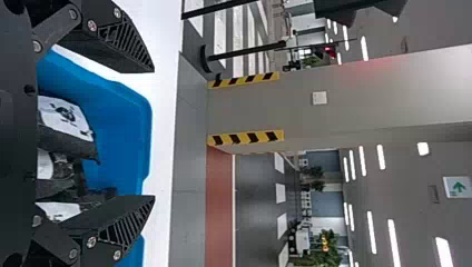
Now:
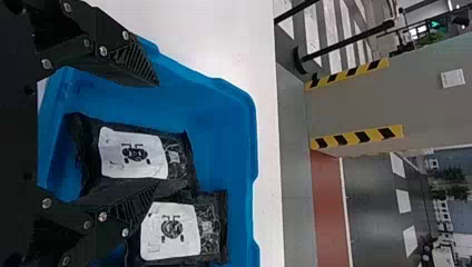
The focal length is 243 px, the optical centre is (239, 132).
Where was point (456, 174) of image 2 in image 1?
[318, 171]
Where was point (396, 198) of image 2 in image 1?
[275, 191]
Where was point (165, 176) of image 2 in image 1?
[49, 176]
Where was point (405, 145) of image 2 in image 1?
[285, 147]
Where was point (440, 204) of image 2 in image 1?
[305, 194]
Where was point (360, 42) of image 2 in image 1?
[260, 53]
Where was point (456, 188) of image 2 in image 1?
[317, 182]
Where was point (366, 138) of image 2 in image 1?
[256, 139]
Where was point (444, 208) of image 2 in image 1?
[308, 198]
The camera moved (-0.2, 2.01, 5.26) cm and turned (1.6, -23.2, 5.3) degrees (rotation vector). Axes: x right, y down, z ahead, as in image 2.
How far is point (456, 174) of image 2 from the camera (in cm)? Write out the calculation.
Match in image 1: (318, 171)
Lens distortion: small
Corrected for the turn = (318, 171) rotated by (-1.6, 23.2, -5.3) degrees = (458, 175)
Shift in x = 458 - 456 = 2 px, too small to triangulate
Depth by eye ≈ 1010.5 cm
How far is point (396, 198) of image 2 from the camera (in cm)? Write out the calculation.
Match in image 1: (275, 191)
Lens distortion: small
Corrected for the turn = (275, 191) rotated by (-1.6, 23.2, -5.3) degrees = (396, 200)
Shift in y = 200 - 198 = 2 px, too small to triangulate
Depth by eye ≈ 555.5 cm
